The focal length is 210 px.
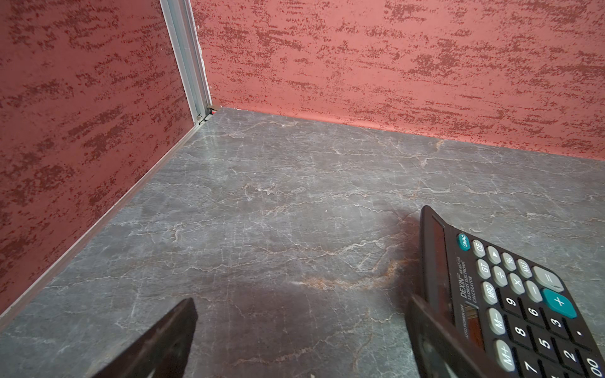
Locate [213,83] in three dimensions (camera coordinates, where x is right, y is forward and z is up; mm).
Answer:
(-181, 442, 203)

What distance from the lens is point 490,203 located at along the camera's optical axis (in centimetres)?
28.7

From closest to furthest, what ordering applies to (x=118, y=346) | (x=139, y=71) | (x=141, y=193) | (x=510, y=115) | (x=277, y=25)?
1. (x=118, y=346)
2. (x=141, y=193)
3. (x=139, y=71)
4. (x=277, y=25)
5. (x=510, y=115)

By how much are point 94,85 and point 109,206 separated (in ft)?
0.490

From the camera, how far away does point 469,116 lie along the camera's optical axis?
398 millimetres

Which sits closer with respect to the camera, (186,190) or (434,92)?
(186,190)

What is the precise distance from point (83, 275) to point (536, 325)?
382mm

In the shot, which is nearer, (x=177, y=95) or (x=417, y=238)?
(x=417, y=238)

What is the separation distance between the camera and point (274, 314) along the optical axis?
0.588 feet

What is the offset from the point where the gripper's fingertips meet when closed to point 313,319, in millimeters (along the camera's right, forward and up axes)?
(12, 83, -52)

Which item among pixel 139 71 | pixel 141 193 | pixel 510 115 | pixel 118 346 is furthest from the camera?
pixel 510 115

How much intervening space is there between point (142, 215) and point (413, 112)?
0.463m

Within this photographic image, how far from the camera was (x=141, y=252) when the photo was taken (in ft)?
0.687

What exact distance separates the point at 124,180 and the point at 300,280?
0.306 m

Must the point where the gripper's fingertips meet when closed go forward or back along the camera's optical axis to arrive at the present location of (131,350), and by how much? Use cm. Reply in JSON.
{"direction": "back", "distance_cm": 2.8}

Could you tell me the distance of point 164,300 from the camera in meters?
0.181

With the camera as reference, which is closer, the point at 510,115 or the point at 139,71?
the point at 139,71

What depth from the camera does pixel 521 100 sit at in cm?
36.6

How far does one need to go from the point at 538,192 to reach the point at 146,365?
0.464 metres

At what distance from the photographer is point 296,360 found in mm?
159

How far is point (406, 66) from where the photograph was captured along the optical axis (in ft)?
1.195

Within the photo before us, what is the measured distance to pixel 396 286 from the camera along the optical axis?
19.9cm

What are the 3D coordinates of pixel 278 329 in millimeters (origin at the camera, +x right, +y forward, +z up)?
(-18, 172, -107)

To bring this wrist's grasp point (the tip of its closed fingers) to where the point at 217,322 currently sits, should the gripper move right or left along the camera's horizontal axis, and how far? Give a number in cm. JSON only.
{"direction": "left", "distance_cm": 6.6}

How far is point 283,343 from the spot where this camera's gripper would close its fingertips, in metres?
0.095

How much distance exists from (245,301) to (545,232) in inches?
13.98

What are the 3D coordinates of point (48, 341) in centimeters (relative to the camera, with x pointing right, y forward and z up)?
(-18.7, 15.8, -10.7)
